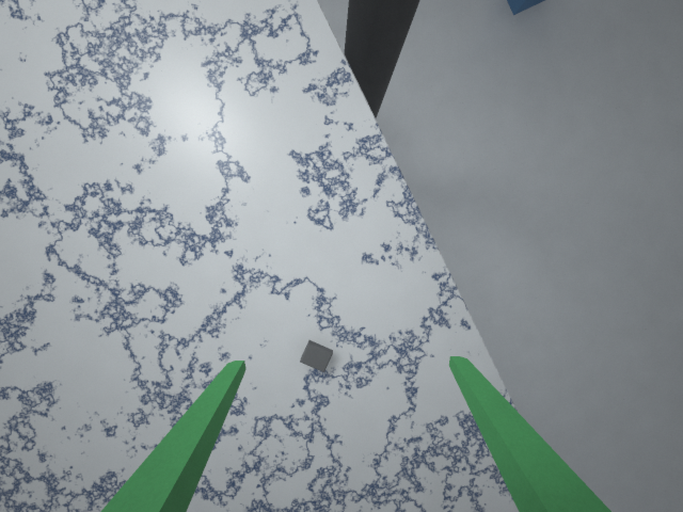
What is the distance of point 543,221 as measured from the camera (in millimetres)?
1154

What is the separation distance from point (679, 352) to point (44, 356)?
6.917 ft

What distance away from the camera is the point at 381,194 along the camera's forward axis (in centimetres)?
30.0

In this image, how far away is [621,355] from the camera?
1184 millimetres

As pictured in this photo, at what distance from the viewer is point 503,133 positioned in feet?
3.733

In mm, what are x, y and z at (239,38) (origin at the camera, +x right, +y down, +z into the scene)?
(-112, -239, 289)

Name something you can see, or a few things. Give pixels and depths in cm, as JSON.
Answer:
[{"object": "block", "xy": [316, 355], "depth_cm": 28.6}]

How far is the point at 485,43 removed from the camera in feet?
3.699

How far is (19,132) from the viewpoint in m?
0.277

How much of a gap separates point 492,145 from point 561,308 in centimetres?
78.5

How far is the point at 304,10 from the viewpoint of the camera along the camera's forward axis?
0.959ft

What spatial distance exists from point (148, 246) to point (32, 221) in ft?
0.399

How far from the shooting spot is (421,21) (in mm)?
1110

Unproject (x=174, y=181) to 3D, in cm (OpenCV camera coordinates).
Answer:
(-18.3, -8.1, 28.7)

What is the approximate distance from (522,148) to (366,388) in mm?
1294
